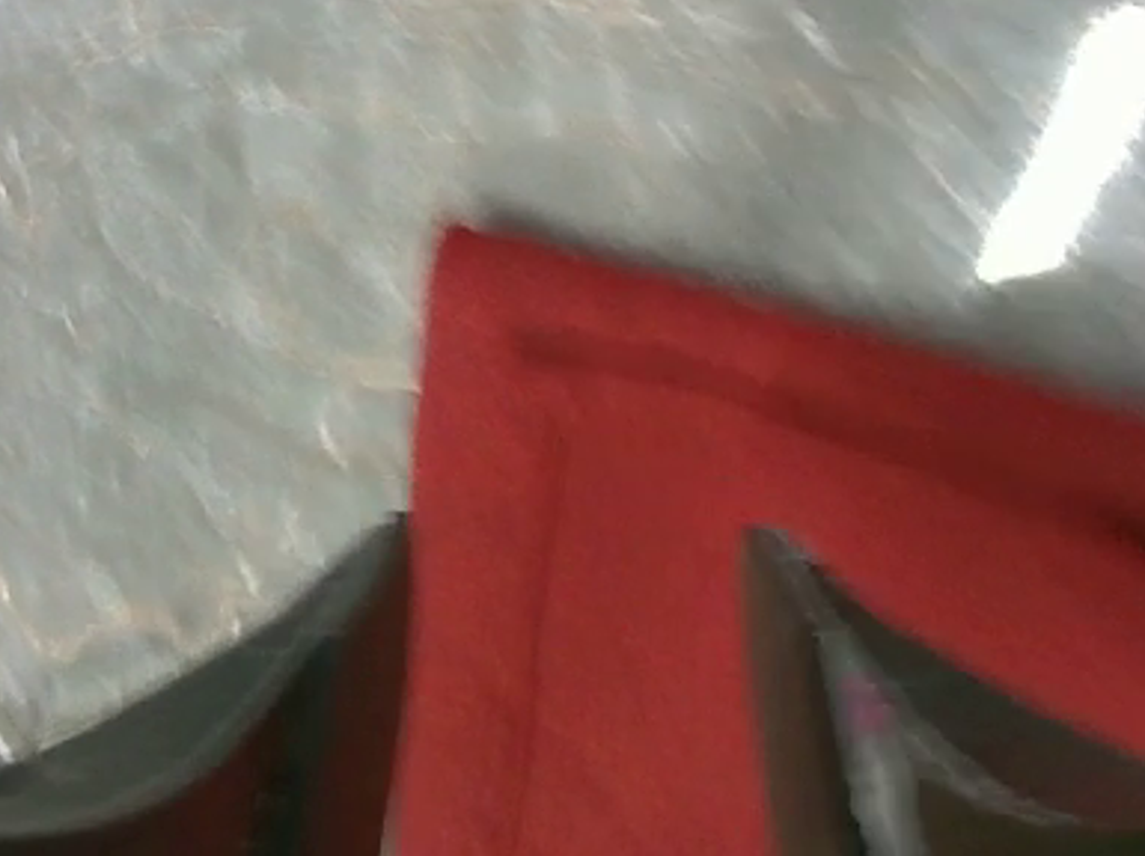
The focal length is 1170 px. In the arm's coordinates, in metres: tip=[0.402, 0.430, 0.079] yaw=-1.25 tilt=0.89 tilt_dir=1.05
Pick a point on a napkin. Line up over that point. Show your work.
Napkin: pixel (599, 655)
Spot straight below the gripper: (792, 452)
Offset right in the picture ≈ -0.039 m
Offset up in the picture ≈ -0.049 m
Picture right, in the arm's axes = (cos(yaw), sin(yaw)) = (cos(-1.25), sin(-1.25)) = (0.315, -0.949)
Picture up, in the arm's axes = (-sin(yaw), cos(yaw)) = (0.949, 0.315)
Move = offset right × picture right + offset up × picture up = -0.039 × (0.315, -0.949) + (-0.049) × (0.949, 0.315) = (-0.059, 0.022) m
Target = tip + move = (0.402, 0.430) + (-0.059, 0.022) = (0.343, 0.452) m
Distance to move = √((-0.059)² + 0.022²) = 0.063 m
Already lined up (within 0.02 m)? 0.063 ≥ 0.02, so no
